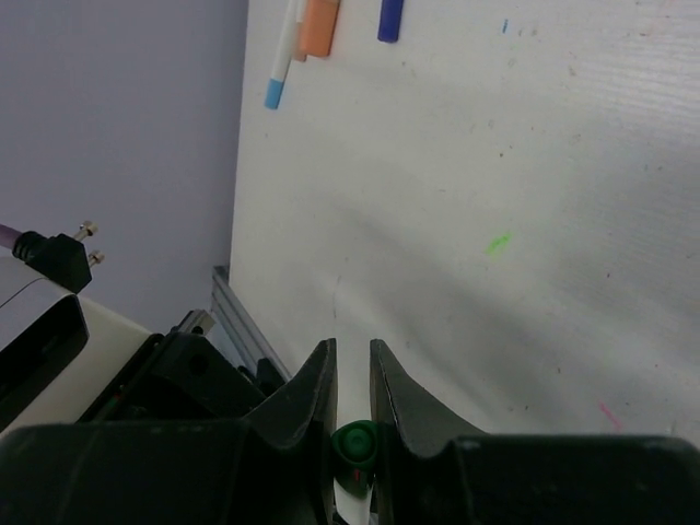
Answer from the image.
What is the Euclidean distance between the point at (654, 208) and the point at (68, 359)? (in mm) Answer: roughly 228 millimetres
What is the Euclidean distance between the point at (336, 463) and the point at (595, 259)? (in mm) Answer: roughly 152 millimetres
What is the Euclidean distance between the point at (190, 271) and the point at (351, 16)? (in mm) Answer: roughly 433 millimetres
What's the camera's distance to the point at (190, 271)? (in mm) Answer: Estimated at 625 millimetres.
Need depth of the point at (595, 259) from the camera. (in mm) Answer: Roughly 191 millimetres.
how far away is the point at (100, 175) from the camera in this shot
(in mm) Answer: Around 501 millimetres.
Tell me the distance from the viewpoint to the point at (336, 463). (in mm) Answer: Approximately 102 millimetres.
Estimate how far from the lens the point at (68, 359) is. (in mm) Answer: 149 millimetres.
